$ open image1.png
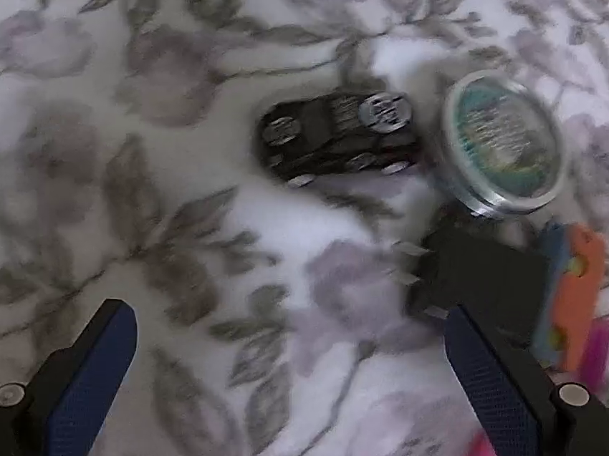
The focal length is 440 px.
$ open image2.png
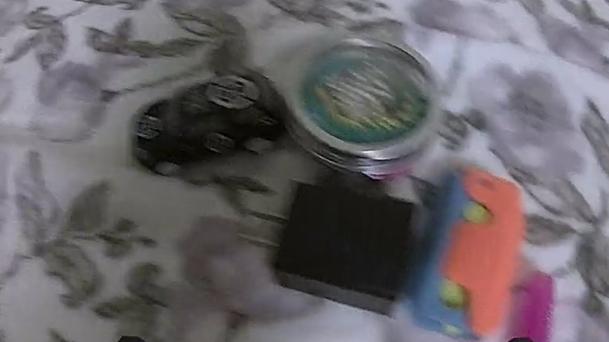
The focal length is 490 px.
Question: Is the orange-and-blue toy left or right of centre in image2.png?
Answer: right

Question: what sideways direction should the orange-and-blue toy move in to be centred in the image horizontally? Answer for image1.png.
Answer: left

